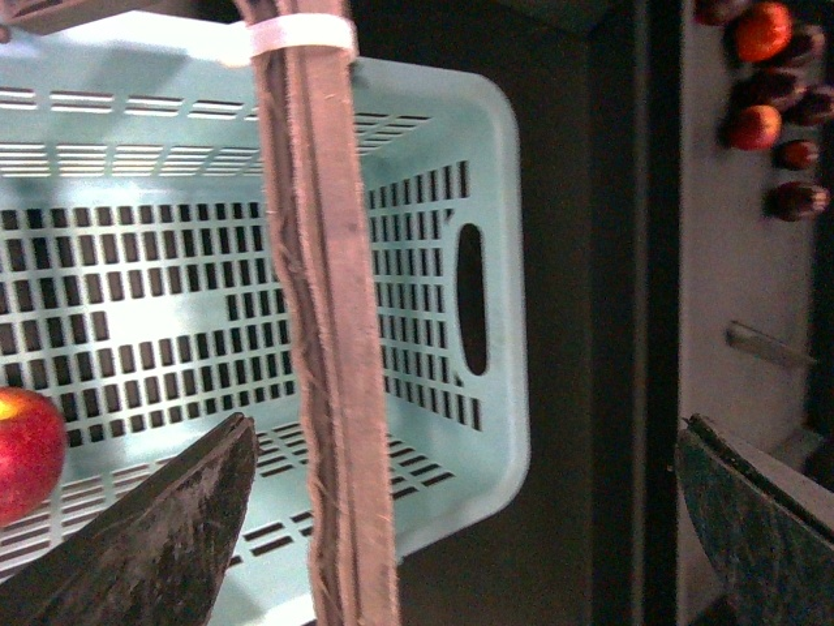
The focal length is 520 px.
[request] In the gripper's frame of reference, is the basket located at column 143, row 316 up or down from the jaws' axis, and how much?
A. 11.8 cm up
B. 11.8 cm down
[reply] B
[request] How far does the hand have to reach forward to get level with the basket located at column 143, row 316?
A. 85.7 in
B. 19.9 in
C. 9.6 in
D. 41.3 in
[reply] C
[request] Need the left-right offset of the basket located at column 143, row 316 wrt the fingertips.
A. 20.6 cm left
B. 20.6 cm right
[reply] A
